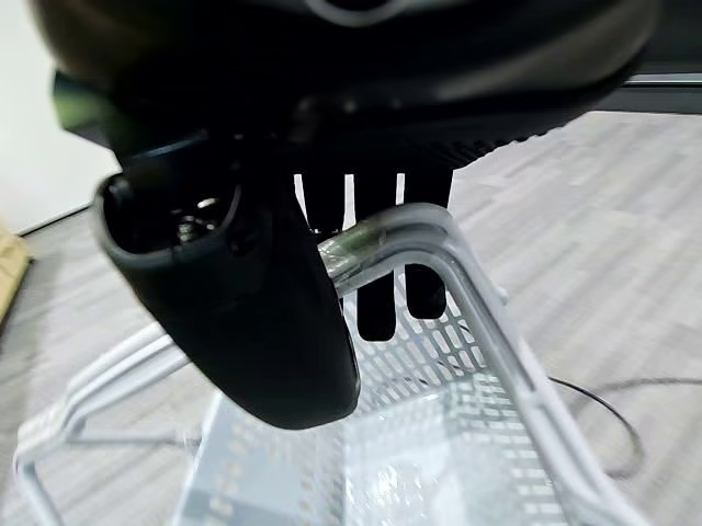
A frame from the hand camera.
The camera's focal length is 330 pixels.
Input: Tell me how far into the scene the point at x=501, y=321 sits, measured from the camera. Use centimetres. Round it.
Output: In this image, the depth of the point at x=501, y=321 is roughly 10 cm.
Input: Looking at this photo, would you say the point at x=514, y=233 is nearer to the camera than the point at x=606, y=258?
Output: No
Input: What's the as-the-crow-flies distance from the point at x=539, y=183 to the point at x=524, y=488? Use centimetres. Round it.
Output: In the real scene, the point at x=539, y=183 and the point at x=524, y=488 are separated by 138 cm, point to point.
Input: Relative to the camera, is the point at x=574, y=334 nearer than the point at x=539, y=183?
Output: Yes
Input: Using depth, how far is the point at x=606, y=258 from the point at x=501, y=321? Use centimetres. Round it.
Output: The actual distance between the point at x=606, y=258 and the point at x=501, y=321 is close to 105 cm.
